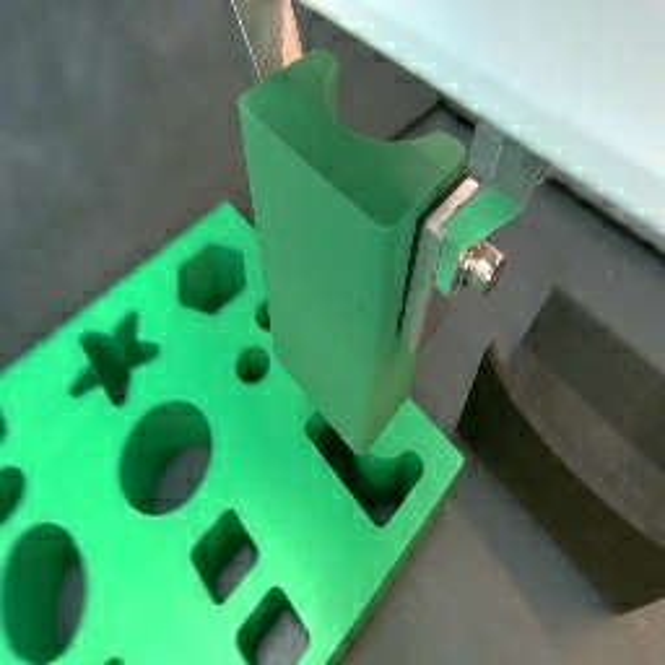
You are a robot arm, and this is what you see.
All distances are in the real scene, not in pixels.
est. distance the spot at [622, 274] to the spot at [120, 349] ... 404 millimetres
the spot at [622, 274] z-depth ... 345 millimetres
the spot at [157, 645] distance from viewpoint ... 188 millimetres
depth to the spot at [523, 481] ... 250 millimetres
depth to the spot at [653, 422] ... 262 millimetres
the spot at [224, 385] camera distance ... 249 millimetres
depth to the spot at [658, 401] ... 260 millimetres
